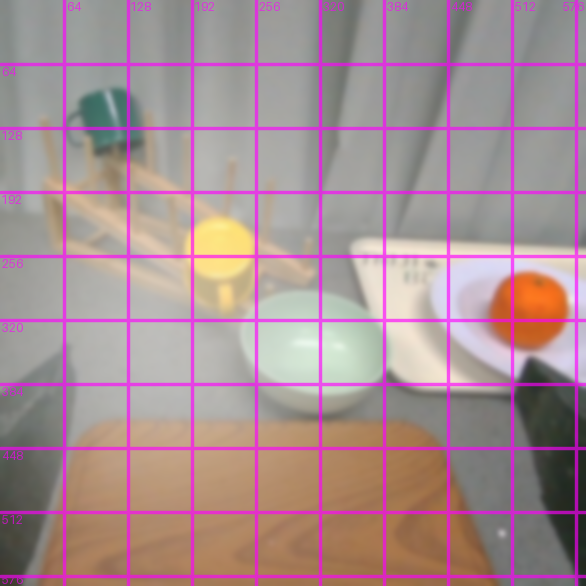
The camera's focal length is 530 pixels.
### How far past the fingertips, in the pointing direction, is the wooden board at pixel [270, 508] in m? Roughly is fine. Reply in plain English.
0.17 m forward.

